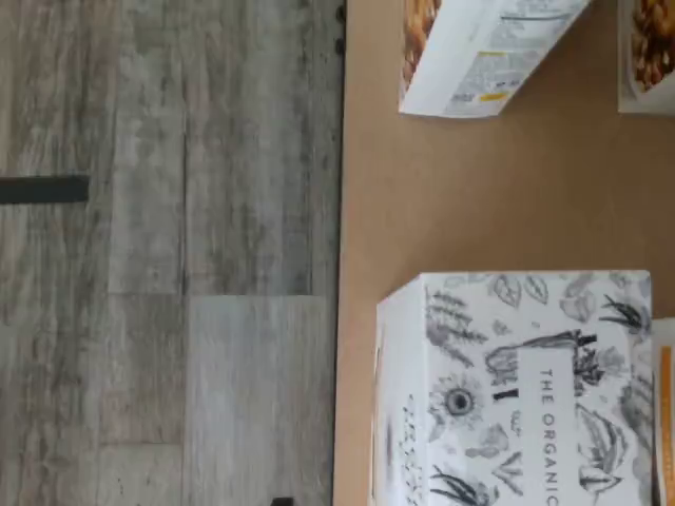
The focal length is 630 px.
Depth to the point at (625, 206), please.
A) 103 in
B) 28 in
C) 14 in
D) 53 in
C
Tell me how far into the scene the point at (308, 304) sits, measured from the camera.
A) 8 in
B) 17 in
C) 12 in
B
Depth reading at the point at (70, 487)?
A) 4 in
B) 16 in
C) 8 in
B
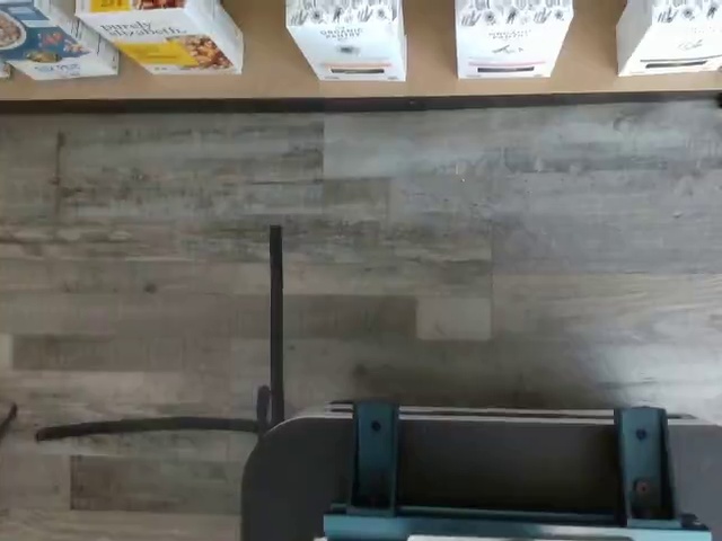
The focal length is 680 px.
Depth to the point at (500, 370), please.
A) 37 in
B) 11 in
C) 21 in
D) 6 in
A
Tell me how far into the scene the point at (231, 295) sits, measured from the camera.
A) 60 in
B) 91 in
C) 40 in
C
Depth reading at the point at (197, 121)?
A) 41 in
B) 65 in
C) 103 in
A
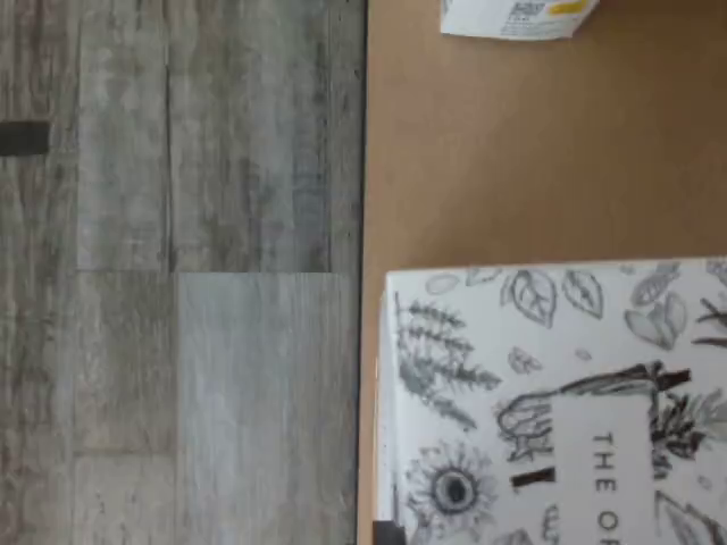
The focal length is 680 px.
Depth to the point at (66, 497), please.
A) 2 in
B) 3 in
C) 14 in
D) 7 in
C
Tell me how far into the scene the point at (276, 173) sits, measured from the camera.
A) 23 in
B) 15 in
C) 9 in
B
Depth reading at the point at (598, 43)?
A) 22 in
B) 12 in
B
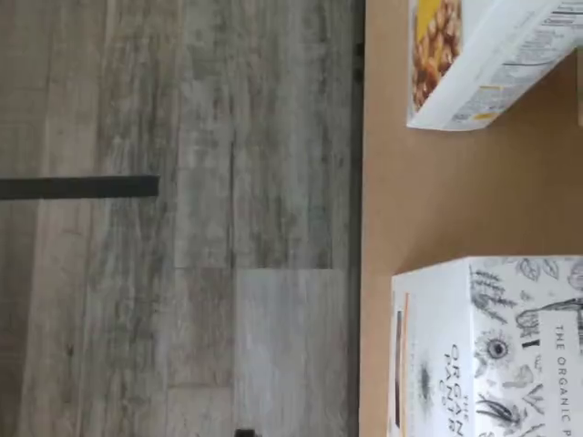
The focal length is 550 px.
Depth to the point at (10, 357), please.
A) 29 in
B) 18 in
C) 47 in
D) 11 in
B
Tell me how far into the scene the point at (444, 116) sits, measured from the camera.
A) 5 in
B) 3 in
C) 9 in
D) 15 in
D
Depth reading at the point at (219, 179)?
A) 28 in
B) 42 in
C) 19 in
C
